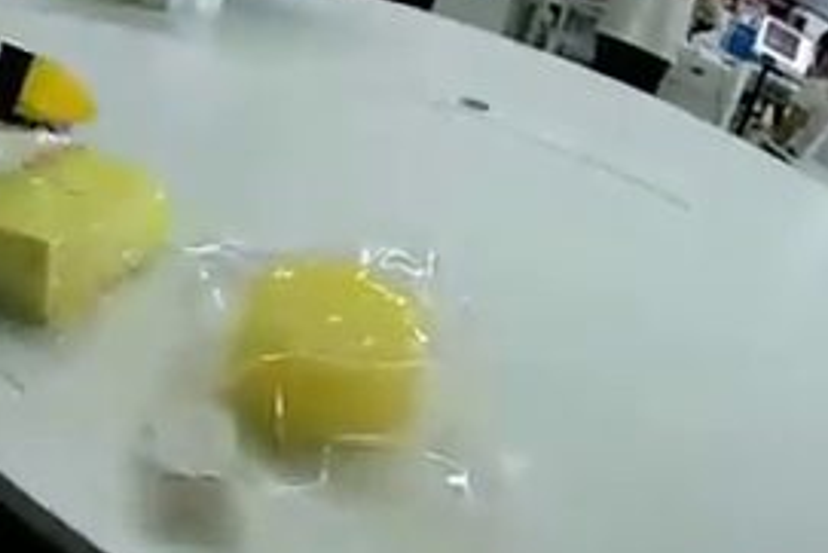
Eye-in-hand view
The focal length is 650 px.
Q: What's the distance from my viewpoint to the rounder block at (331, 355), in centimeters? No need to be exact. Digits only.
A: 22
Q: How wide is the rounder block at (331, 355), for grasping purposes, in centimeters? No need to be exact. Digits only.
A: 7
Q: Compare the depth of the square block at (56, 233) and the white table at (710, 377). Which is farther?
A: white table
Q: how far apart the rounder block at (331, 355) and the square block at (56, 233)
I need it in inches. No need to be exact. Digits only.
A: 5
